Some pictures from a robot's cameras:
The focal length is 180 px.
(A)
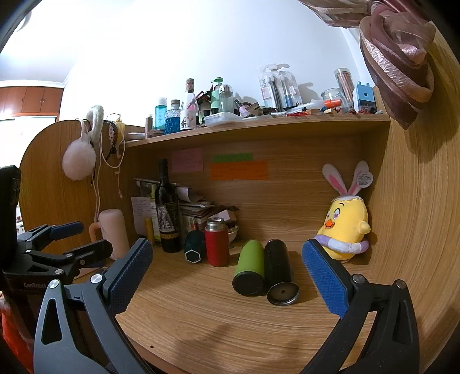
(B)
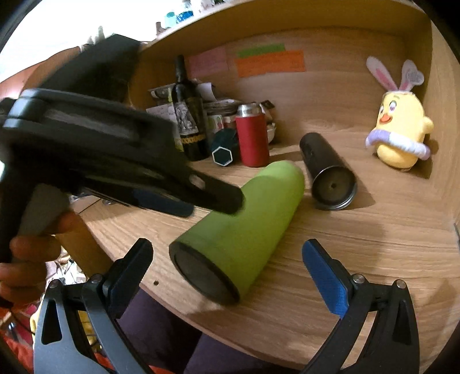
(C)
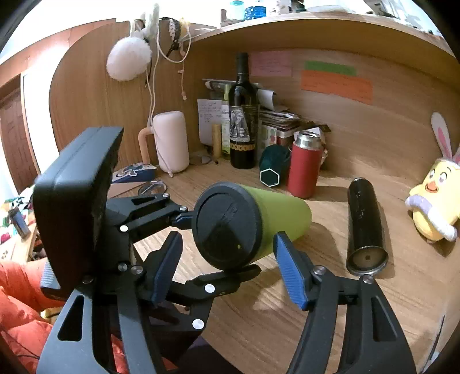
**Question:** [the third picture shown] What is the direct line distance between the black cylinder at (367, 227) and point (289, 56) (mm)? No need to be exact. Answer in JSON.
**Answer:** {"value_mm": 486}

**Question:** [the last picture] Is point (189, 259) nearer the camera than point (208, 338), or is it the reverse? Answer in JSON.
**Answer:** {"value": "point (208, 338)"}

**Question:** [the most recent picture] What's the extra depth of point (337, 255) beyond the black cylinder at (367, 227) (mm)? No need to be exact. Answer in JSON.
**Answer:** {"value_mm": 32}

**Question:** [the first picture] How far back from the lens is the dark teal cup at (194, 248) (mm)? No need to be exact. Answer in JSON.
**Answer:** {"value_mm": 460}

